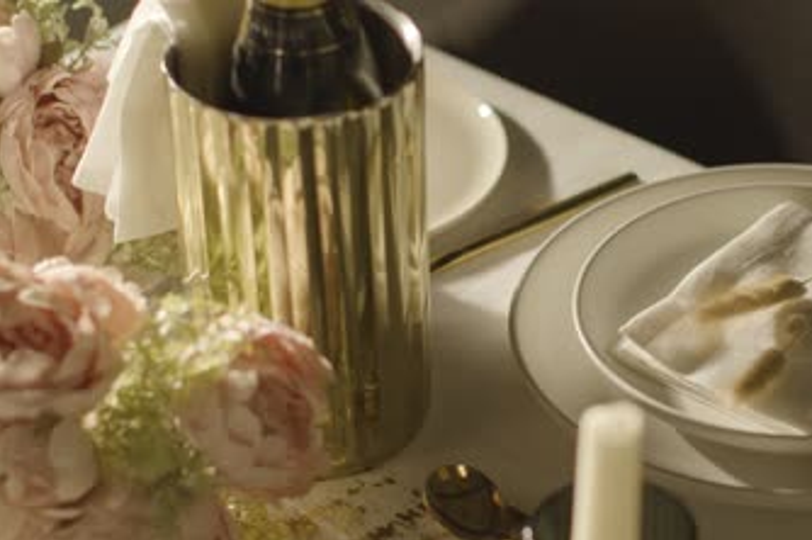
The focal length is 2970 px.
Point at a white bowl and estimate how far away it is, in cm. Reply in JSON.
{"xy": [691, 244], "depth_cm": 157.0}
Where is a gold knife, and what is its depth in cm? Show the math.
Pixel: (536, 222)
Opposite edges: (431, 268), (635, 176)
Size in the image = √((635 - 431)² + (268 - 176)²) = 224 px
Real size ≈ 12.2 cm
Distance = focal length × real size / size in the image = 2970 × 12.2 / 224 = 161.8 cm
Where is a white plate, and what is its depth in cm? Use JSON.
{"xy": [667, 443], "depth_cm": 143.4}
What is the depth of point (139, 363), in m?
1.30
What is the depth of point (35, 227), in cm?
151.3
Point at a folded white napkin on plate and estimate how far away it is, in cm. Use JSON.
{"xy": [769, 332], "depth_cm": 148.0}
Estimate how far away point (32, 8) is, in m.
1.52
